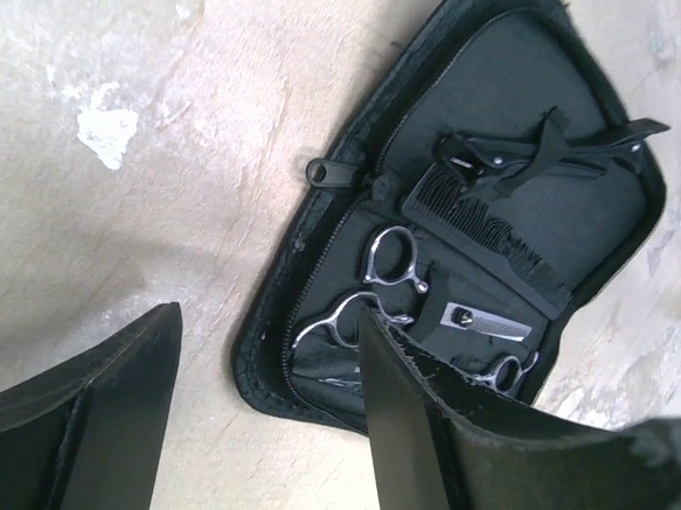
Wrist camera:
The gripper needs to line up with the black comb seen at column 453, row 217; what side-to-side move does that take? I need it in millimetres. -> right by 77
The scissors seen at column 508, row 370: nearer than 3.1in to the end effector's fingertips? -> no
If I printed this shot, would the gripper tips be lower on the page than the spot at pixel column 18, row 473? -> no
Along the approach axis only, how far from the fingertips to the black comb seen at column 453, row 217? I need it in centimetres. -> 7.0
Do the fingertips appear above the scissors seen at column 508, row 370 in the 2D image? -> yes
